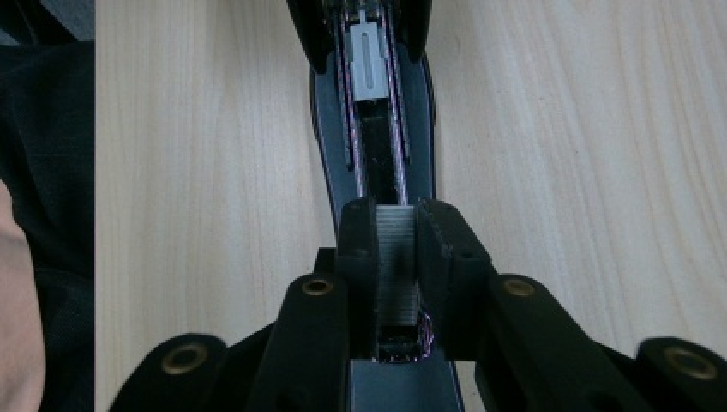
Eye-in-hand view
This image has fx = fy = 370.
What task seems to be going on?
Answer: Loading staples into a stapler
Taking depth into account, what's the distance between the surface at x=570, y=93 and the surface at x=450, y=289 in cm?
Answer: I get 13.7 centimetres.
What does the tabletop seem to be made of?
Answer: Light wood or wood laminate
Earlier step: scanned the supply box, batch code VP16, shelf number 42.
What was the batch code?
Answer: VP16
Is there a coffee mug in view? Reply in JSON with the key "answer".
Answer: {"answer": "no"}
